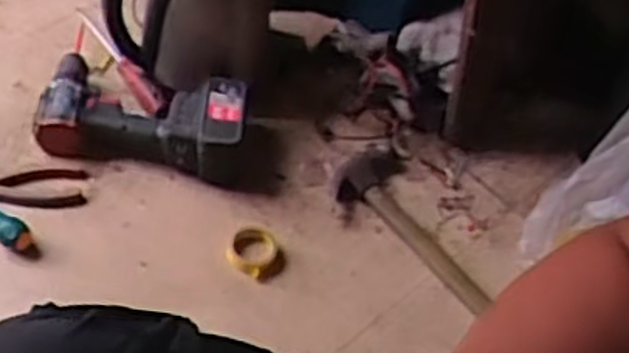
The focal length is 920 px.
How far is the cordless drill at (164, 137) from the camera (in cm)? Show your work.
Endpoints: (39, 100), (245, 137)
Physical size ≈ 25.2 cm
Size in the image = √((245 − 39)² + (137 − 100)²) = 209 px
Distance from the camera = focal length × physical size / size in the image = 920 × 25.2 / 209 = 110.9 cm
